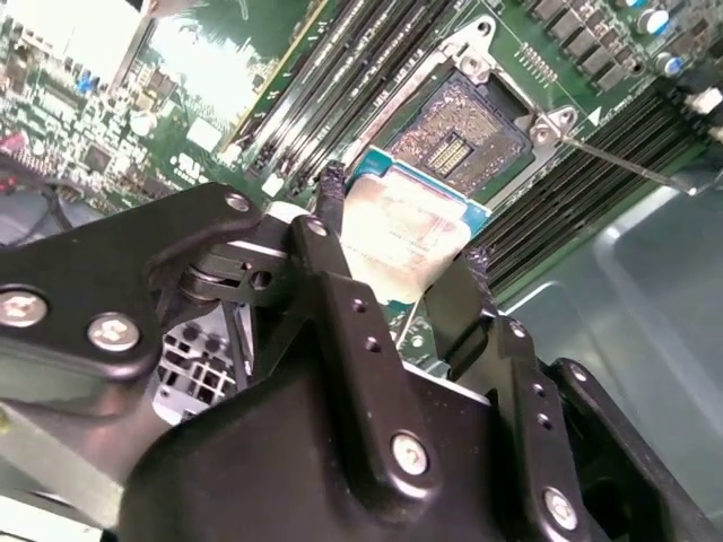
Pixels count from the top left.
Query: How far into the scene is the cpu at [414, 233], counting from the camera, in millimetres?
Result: The camera is 143 millimetres from the cpu at [414, 233].
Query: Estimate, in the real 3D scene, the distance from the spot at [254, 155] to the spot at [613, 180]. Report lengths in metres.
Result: Roughly 0.173 metres.
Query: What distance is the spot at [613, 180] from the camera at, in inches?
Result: Roughly 8.4 inches from the viewpoint.
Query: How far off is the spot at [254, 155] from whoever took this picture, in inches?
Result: It's about 8.4 inches away.
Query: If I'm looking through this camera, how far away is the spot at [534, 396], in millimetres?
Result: Around 90 millimetres.
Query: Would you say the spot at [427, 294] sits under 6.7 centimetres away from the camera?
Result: no
